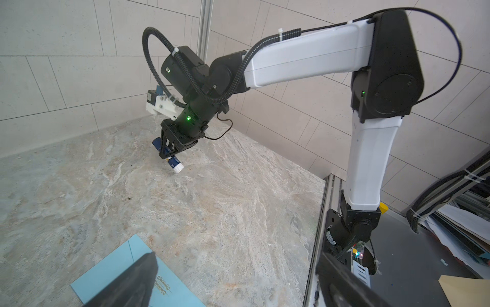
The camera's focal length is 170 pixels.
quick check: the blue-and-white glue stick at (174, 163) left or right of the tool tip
Hmm, left.
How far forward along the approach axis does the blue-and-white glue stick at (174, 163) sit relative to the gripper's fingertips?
It's 0.350 meters.
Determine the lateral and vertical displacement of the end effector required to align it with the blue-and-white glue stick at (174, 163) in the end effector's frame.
The gripper should go 0.161 meters left and 0.118 meters down.
